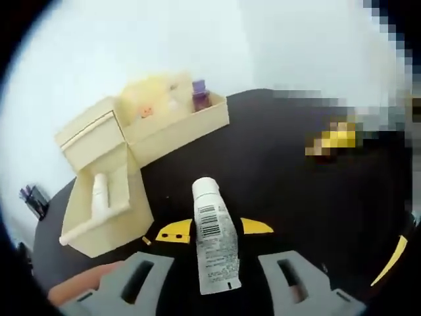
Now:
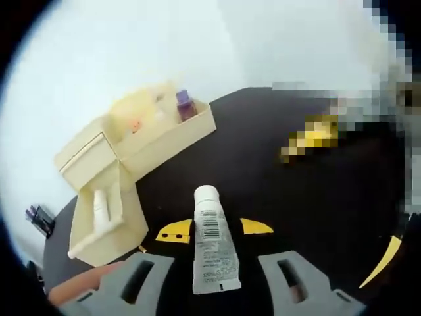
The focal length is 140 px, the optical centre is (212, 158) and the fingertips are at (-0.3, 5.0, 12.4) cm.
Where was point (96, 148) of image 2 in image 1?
[102, 128]
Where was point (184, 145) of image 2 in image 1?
[195, 135]
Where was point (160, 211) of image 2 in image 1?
[167, 200]
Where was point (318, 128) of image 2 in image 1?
[343, 129]
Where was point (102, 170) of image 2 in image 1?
[106, 153]
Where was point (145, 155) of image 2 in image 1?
[154, 141]
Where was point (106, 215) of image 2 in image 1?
[106, 201]
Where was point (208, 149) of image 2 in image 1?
[219, 143]
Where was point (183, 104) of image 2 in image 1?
[198, 94]
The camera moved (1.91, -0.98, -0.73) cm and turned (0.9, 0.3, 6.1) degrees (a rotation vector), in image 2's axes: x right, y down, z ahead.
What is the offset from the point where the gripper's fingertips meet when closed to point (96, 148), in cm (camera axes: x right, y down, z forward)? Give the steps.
In image 1: (102, 128)
Lens distortion: too large to triangulate
Depth by eye ≈ 18.1 cm
Right of the camera ≈ -20.5 cm
Down from the camera ≈ -1.8 cm
Offset = (right, down, depth) - fingertips = (-20.5, -1.8, 18.1) - (-0.3, 5.0, 12.4) = (-20.2, -6.8, 5.7) cm
Would closing now pinch that exact spot? no
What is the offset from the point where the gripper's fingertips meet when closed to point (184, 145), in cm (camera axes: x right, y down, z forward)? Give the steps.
In image 1: (195, 135)
Lens distortion: small
With the camera's turn undone = (195, 135) rotated by (-0.9, -0.3, -6.1) degrees = (192, 139)
Parallax in x = 192 - 184 = 8 px, too small to triangulate
Depth by eye ≈ 29.0 cm
Right of the camera ≈ -6.0 cm
Down from the camera ≈ -2.8 cm
Offset = (right, down, depth) - fingertips = (-6.0, -2.8, 29.0) - (-0.3, 5.0, 12.4) = (-5.7, -7.8, 16.6) cm
Would closing now pinch that exact spot? no
